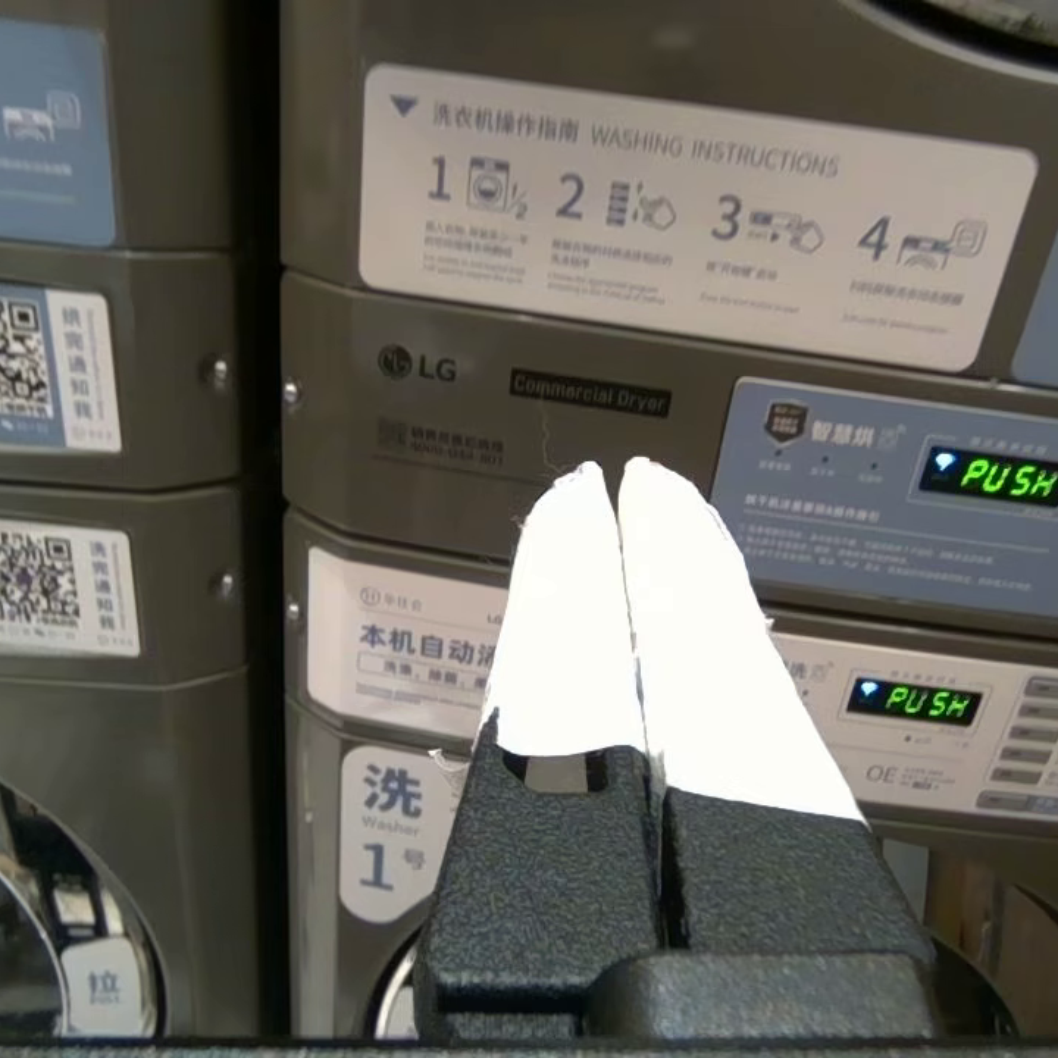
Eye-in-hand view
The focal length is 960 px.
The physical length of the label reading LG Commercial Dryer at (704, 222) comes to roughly 28 cm.
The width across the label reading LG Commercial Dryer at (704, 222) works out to 9 cm.
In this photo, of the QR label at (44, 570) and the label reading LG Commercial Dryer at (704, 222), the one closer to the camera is the label reading LG Commercial Dryer.
